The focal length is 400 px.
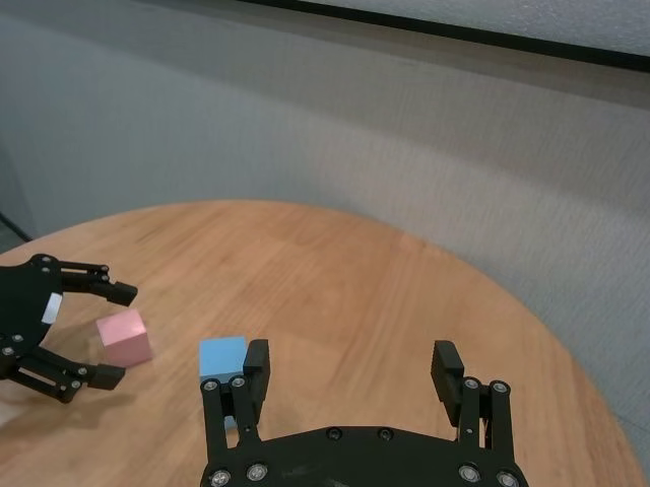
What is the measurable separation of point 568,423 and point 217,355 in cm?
27.3

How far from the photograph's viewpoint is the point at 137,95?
0.789 m

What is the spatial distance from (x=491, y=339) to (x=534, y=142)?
20.5cm

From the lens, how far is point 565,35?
0.347 meters

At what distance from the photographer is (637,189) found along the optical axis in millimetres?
371

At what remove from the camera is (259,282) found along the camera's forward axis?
41.7cm

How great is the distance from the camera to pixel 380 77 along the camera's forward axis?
18.85 inches

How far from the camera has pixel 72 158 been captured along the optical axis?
1090 mm

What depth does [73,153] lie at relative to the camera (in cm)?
107.4

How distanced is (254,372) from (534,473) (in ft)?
0.778

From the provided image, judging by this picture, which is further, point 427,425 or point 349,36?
point 349,36

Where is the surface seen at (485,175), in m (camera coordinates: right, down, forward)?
(0.181, -0.080, 0.450)

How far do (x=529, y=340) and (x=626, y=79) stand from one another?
249mm

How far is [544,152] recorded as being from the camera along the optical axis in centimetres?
40.5

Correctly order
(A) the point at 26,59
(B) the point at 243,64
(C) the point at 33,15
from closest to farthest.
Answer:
(B) the point at 243,64, (C) the point at 33,15, (A) the point at 26,59

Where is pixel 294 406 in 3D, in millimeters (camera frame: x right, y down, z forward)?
(-23, 120, 299)

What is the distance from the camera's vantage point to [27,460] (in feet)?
0.809

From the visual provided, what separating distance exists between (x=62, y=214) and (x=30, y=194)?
226mm

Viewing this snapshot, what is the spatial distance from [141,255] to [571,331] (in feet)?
1.612

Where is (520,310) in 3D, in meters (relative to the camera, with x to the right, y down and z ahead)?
(0.208, 0.069, 0.424)

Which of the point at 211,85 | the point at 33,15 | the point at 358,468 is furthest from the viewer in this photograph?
the point at 33,15

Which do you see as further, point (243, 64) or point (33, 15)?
point (33, 15)
